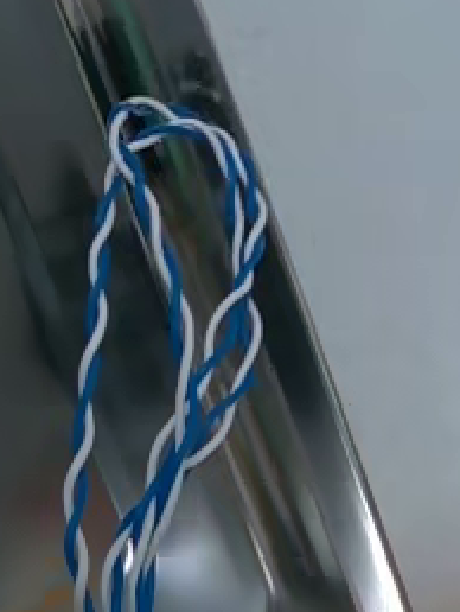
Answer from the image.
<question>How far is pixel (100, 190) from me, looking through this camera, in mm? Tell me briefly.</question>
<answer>Measured from the camera, pixel (100, 190) is 217 millimeters away.</answer>
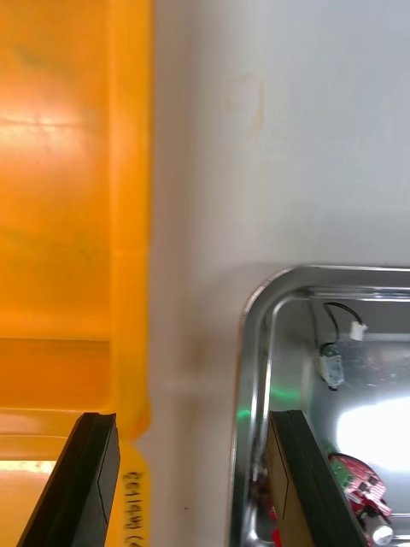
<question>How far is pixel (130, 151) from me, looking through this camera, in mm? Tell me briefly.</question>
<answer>Measured from the camera, pixel (130, 151) is 135 millimeters away.</answer>
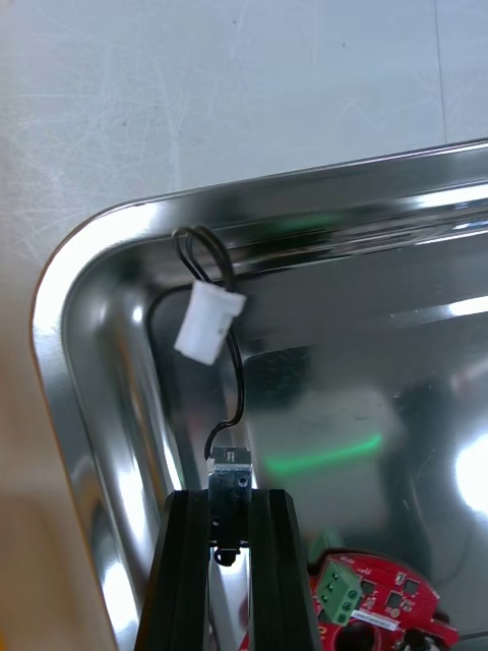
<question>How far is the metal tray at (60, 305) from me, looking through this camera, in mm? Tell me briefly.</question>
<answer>Measured from the camera, the metal tray at (60, 305) is 115 millimeters away.</answer>
